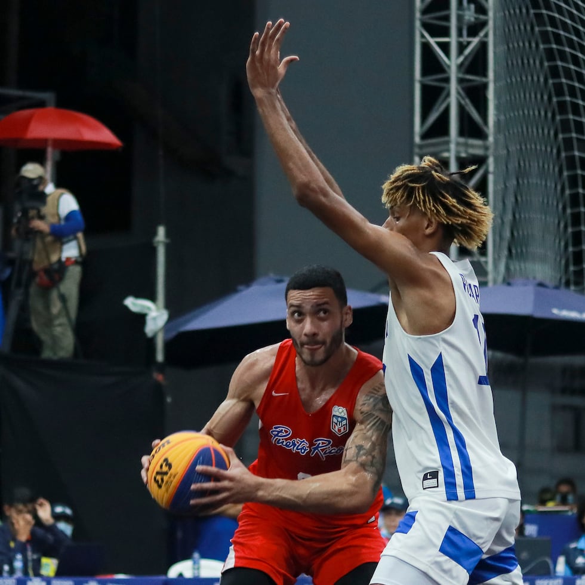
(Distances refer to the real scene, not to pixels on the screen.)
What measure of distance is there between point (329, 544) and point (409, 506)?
2.99 feet

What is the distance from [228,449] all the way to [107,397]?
5575 mm

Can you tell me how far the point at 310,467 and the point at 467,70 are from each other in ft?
29.9

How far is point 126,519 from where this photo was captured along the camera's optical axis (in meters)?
10.2

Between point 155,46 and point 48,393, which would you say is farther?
point 155,46

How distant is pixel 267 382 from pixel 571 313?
18.7 feet

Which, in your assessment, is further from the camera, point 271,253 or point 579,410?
point 579,410

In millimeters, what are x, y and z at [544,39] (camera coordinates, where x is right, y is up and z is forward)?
(2870, 2891, 14211)

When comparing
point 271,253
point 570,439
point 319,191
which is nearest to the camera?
point 319,191

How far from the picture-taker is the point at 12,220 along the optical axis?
11891 mm

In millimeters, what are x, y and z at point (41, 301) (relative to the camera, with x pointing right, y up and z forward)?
(-2102, -72, 10430)

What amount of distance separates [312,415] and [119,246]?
19.7 ft

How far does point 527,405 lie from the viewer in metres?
14.4

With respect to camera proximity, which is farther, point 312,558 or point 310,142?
point 310,142

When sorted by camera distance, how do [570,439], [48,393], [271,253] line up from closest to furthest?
[48,393]
[271,253]
[570,439]

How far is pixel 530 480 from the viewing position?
1392cm

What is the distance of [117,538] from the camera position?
1020cm

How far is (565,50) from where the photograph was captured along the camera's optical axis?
1417cm

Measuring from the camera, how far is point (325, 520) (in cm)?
541

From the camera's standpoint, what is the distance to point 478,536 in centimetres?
450

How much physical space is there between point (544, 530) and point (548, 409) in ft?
15.1

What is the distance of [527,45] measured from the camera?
13852mm

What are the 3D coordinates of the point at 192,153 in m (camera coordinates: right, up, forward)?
(-1.02, 1.42, 12.73)
